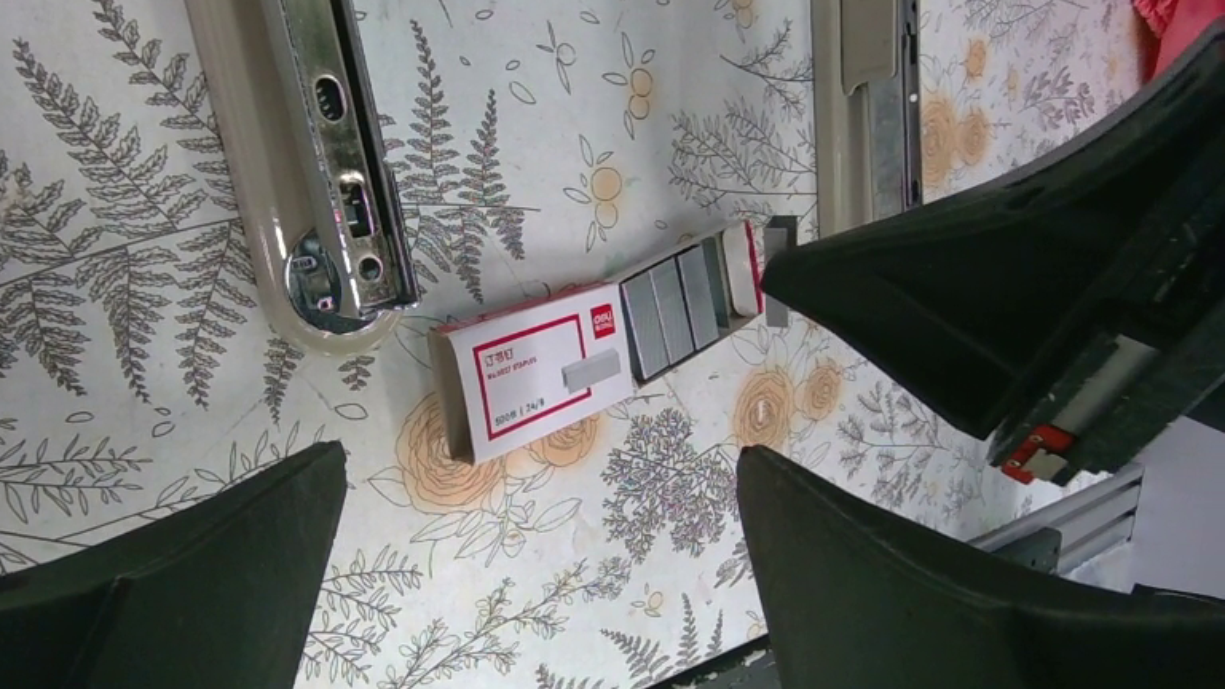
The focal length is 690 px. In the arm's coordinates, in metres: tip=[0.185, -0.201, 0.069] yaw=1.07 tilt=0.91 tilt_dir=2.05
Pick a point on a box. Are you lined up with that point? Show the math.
Box: at (531, 359)
Where the gripper would land if it went straight down: (444, 417)
Error right in the image: about 0.027 m
Error up in the image: about 0.014 m
Image right, in the arm's axes = (cos(yaw), sin(yaw)) = (cos(1.07), sin(1.07)) = (0.480, 0.877)
Image up, in the arm's axes = (-sin(yaw), cos(yaw)) = (-0.877, 0.480)
Move = error right * image right + error up * image up = 0.027 * (0.480, 0.877) + 0.014 * (-0.877, 0.480) = (0.001, 0.030) m
Goal = tip + move = (0.185, -0.201) + (0.001, 0.030) = (0.186, -0.171) m
Length of the move = sqrt(0.001^2 + 0.030^2) = 0.030 m
Lined up (within 0.02 m)? 0.030 >= 0.02, so no
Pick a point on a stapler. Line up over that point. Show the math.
Stapler: at (273, 27)
Where the gripper would land if it went straight down: (444, 417)
Error right in the image: about -0.042 m
Error up in the image: about 0.090 m
Image right, in the arm's axes = (cos(yaw), sin(yaw)) = (cos(1.07), sin(1.07)) = (0.480, 0.877)
Image up, in the arm's axes = (-sin(yaw), cos(yaw)) = (-0.877, 0.480)
Move = error right * image right + error up * image up = -0.042 * (0.480, 0.877) + 0.090 * (-0.877, 0.480) = (-0.099, 0.006) m
Goal = tip + move = (0.185, -0.201) + (-0.099, 0.006) = (0.086, -0.195) m
Length of the move = sqrt((-0.099)^2 + 0.006^2) = 0.099 m
Already lined up (within 0.02 m)? 0.099 >= 0.02, so no
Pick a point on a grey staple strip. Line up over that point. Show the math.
Grey staple strip: at (592, 370)
Where the gripper would land if it went straight down: (444, 417)
Error right in the image: about 0.053 m
Error up in the image: about 0.008 m
Image right, in the arm's axes = (cos(yaw), sin(yaw)) = (cos(1.07), sin(1.07)) = (0.480, 0.877)
Image up, in the arm's axes = (-sin(yaw), cos(yaw)) = (-0.877, 0.480)
Move = error right * image right + error up * image up = 0.053 * (0.480, 0.877) + 0.008 * (-0.877, 0.480) = (0.018, 0.050) m
Goal = tip + move = (0.185, -0.201) + (0.018, 0.050) = (0.203, -0.151) m
Length of the move = sqrt(0.018^2 + 0.050^2) = 0.053 m
Already lined up (within 0.02 m)? 0.053 >= 0.02, so no
